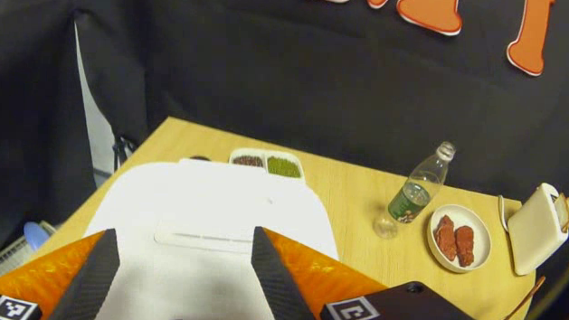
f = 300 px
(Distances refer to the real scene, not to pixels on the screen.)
* **Euclidean distance the spot at pixel column 178, row 148 to the spot at pixel column 11, row 278:** 586 mm
* **which farther the spot at pixel column 280, row 141 or the spot at pixel column 234, row 21:** the spot at pixel column 280, row 141
* **the spot at pixel column 300, row 117 depth (from camera):** 680 mm
* **nearer item, the spot at pixel column 11, row 278 vs the spot at pixel column 178, row 148:** the spot at pixel column 11, row 278
* **the spot at pixel column 364, row 179 depth:** 666 mm
* **the spot at pixel column 93, row 85 camera distance:** 747 mm
